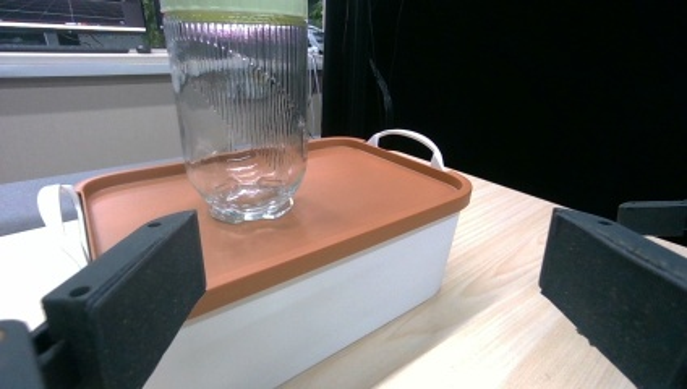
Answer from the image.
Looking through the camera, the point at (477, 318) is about 28.0 centimeters away.
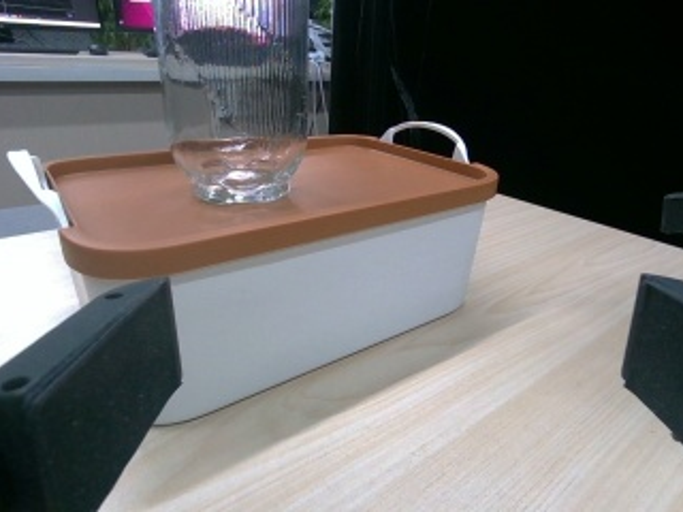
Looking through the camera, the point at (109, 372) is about 7.1 centimeters away.
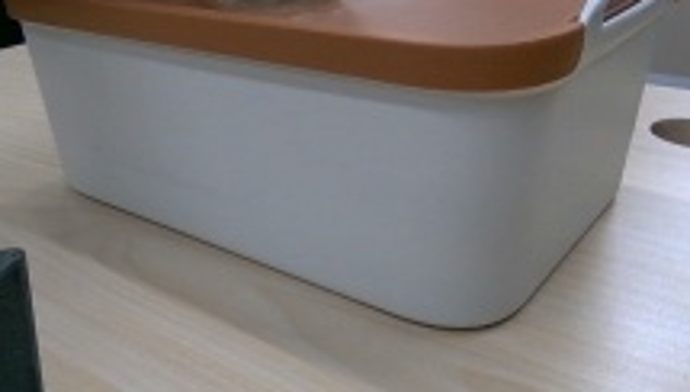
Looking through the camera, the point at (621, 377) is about 21.6 centimeters away.
